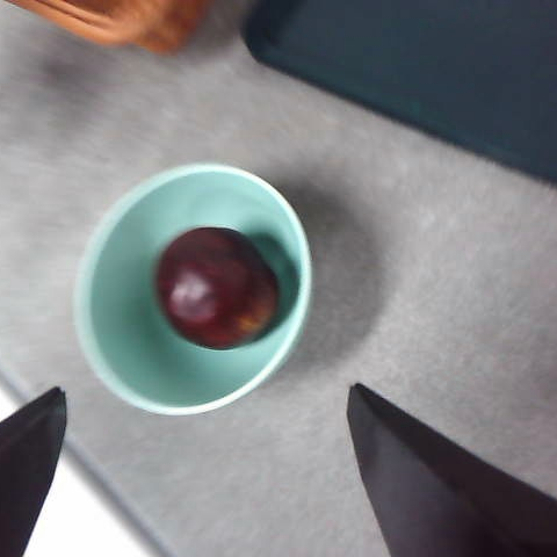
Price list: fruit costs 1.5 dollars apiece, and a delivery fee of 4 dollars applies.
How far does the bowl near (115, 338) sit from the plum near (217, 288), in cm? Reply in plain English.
Straight-line distance, the plum near (217, 288) to the bowl near (115, 338): 7.0 cm.

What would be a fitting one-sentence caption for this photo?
A robot gripper hovers above a gray surface where a round fruit sits in a container.

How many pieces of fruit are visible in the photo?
One

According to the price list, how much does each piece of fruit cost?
1.5 dollars

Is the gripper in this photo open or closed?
The gripper is open, with its two fingers spread wide apart.

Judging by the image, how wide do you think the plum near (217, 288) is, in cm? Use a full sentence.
The physical width of the plum near (217, 288) comes out to 5.4 cm.

